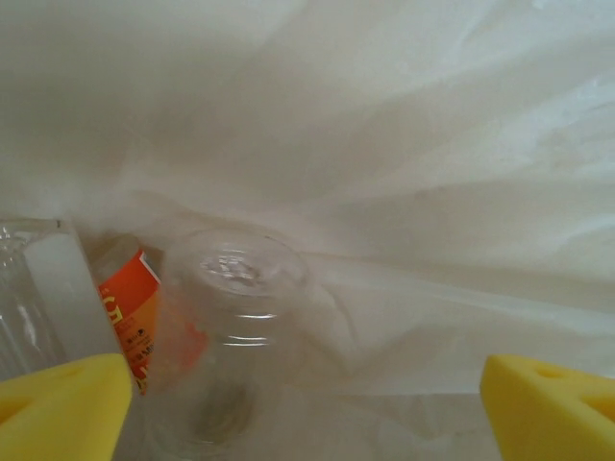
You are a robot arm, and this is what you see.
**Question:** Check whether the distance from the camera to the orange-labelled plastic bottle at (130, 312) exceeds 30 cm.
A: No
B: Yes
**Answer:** A

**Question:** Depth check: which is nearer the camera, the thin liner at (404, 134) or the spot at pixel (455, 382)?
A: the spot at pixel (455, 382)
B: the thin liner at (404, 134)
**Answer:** B

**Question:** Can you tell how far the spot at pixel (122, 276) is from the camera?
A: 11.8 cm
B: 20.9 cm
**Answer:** B

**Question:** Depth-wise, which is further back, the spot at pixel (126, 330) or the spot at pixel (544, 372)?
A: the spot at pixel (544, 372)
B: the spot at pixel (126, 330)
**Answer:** B

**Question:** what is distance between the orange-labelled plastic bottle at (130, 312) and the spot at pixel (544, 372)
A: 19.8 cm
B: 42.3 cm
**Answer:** A

